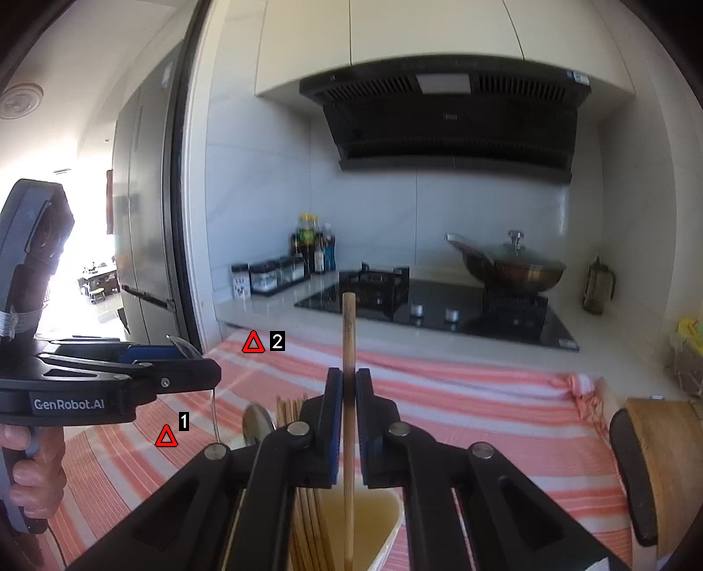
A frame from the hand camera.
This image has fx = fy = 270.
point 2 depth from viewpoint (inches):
25.8
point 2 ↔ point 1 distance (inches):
13.7
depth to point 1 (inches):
13.1
